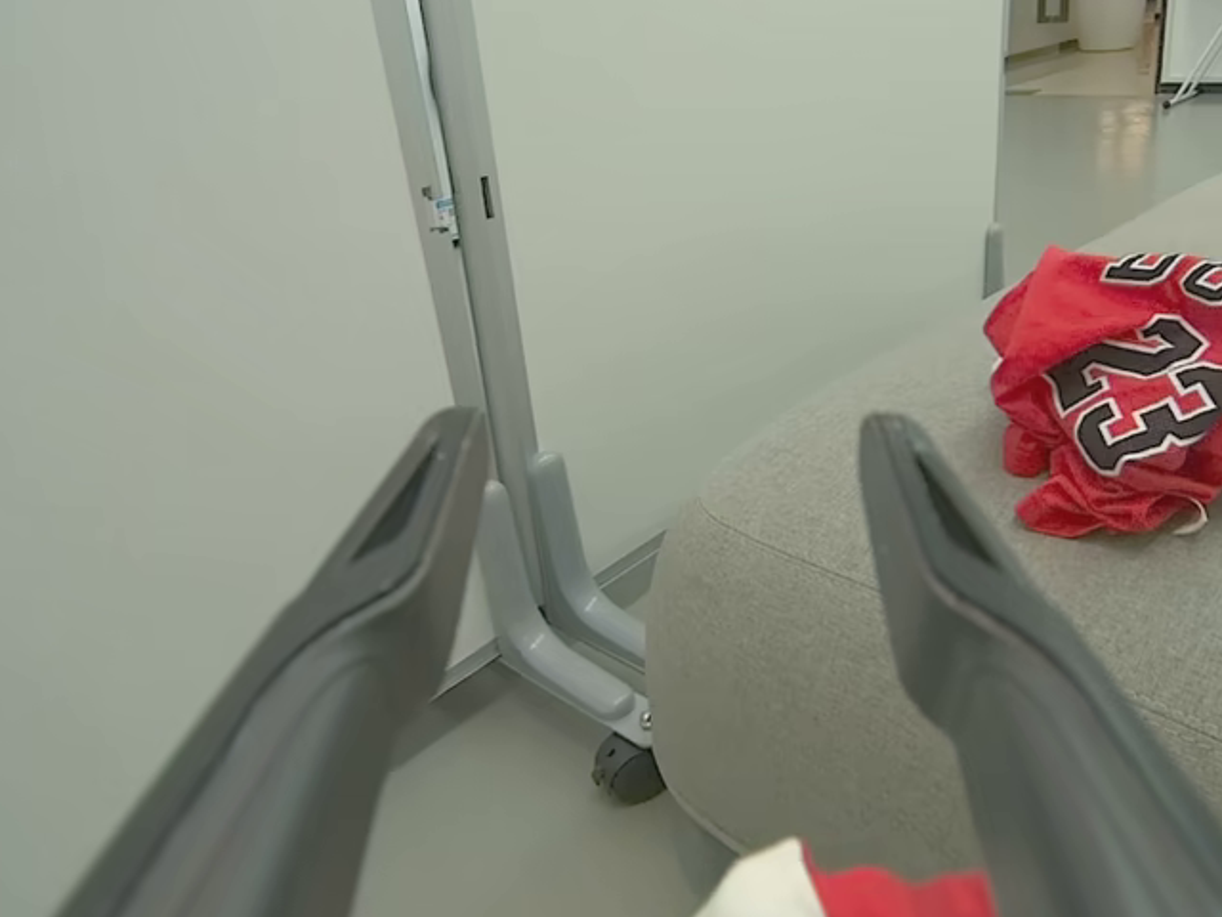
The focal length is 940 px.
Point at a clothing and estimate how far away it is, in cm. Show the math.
Position in the image: (1148, 341)
Endpoints: (1149, 254), (1177, 514)
Size in pixels = sqrt((1177 - 1149)^2 + (514 - 254)^2) = 262 px
Actual size: about 13.0 cm
Distance from the camera = focal length * actual size / size in pixels = 940 * 13.0 / 262 = 46.6 cm
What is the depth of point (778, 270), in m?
1.081
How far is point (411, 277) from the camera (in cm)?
74.2
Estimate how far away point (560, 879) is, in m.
0.716
